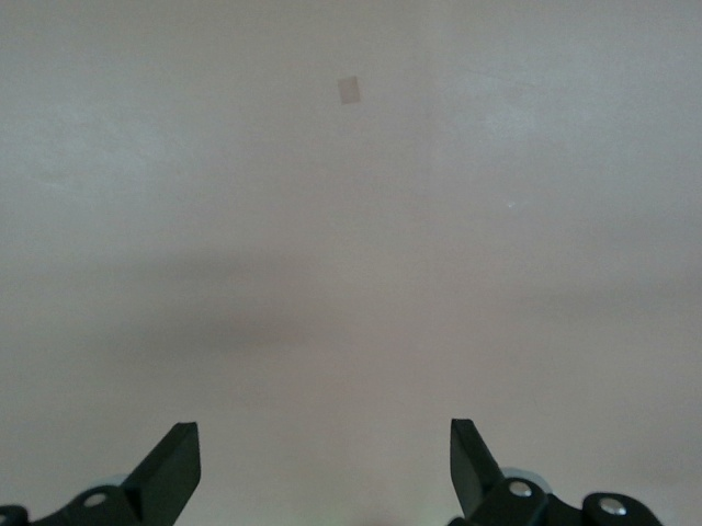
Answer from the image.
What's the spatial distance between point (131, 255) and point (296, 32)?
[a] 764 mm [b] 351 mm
[b] 351 mm
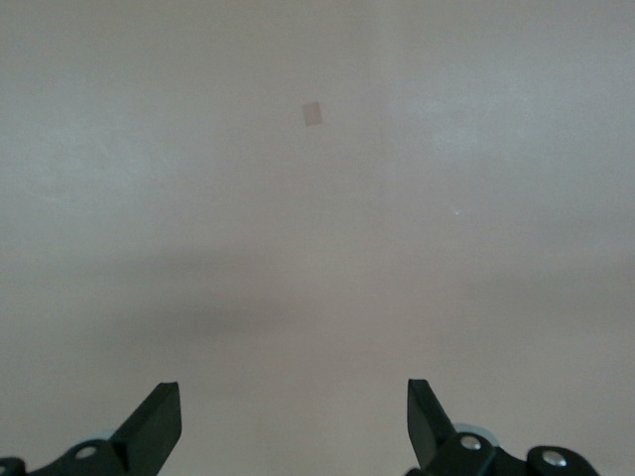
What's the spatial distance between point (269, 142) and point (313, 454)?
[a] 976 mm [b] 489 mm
[b] 489 mm
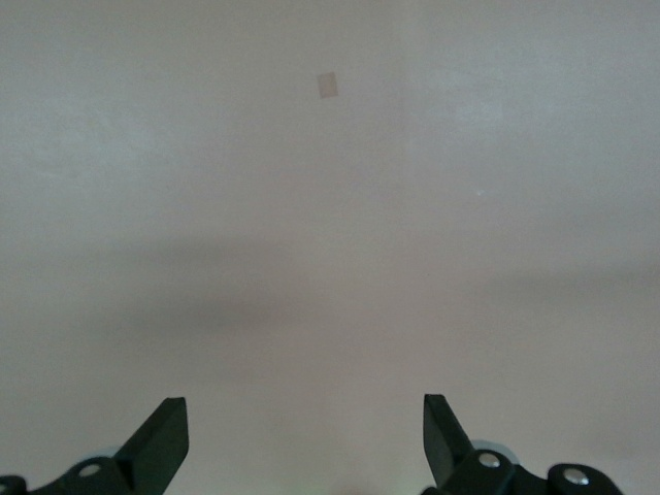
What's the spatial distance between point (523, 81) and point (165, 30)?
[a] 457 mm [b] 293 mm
[a] 457 mm
